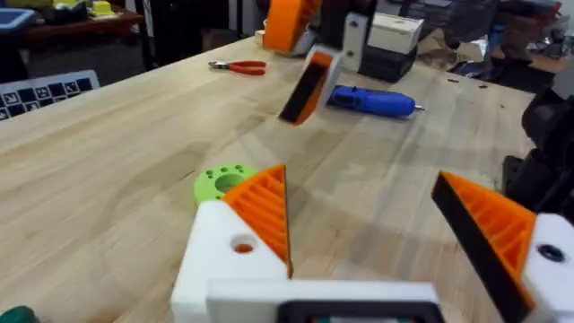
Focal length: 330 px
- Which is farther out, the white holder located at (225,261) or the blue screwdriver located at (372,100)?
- the blue screwdriver
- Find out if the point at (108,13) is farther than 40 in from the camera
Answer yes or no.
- yes
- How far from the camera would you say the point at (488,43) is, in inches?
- 55.8 in
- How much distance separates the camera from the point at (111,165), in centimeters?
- 44.4 cm
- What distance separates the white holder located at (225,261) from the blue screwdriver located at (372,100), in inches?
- 21.5 in
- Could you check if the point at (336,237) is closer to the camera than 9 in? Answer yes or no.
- no
